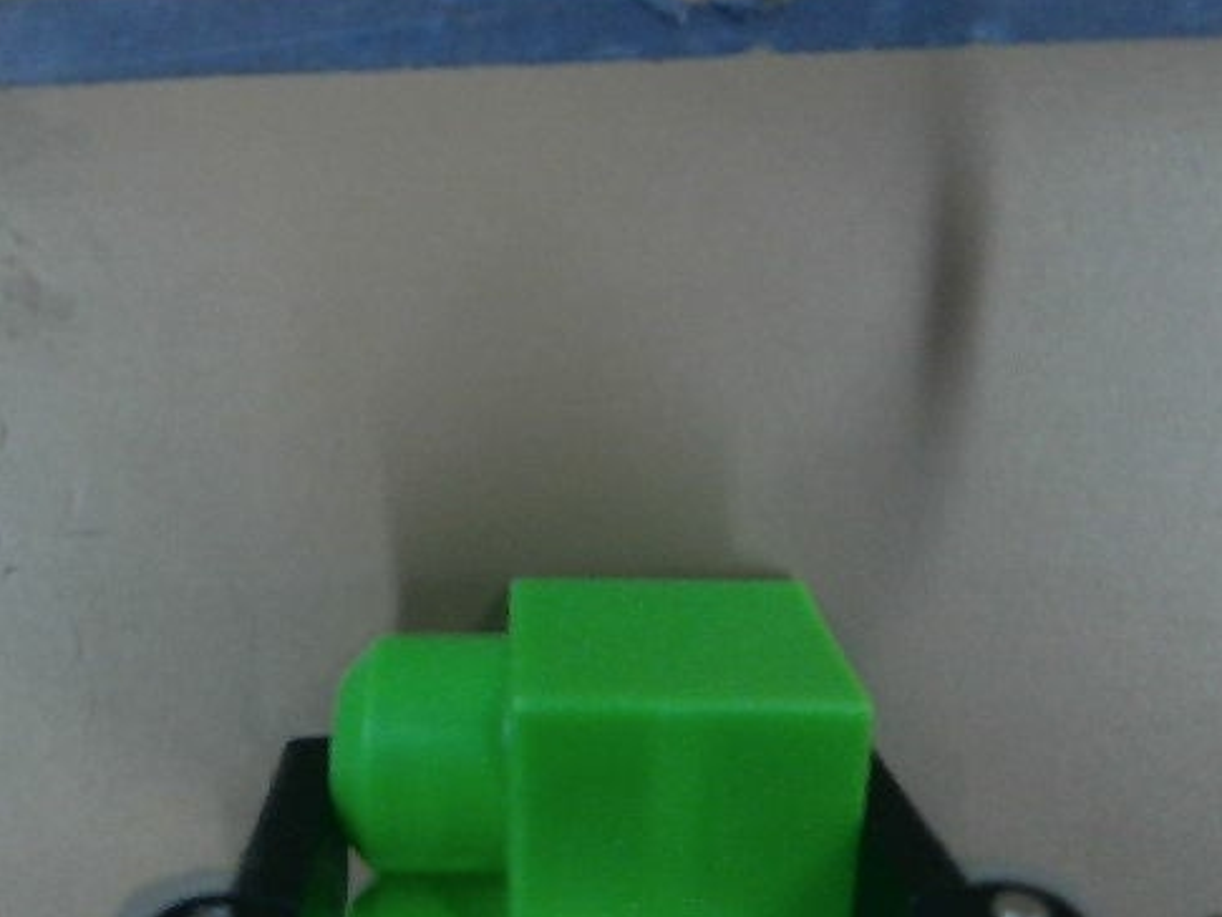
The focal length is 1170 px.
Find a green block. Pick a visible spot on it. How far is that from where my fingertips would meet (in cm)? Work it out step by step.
Where the fingertips would meet: at (572, 794), depth ≈ 16.0 cm
Green block: at (646, 762), depth ≈ 11.9 cm
Ahead = object depth − fingertip depth = 11.9 − 16.0 = -4.1 cm
Right of the fingertips ≈ 0.4 cm
Down from the fingertips ≈ -1.8 cm
Distance = √(ahead² + right² + down²) = √((-4.1)² + 0.4² + (-1.8)²) = 4.5 cm
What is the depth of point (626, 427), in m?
0.147
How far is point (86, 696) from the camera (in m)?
0.158
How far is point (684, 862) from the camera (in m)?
0.121
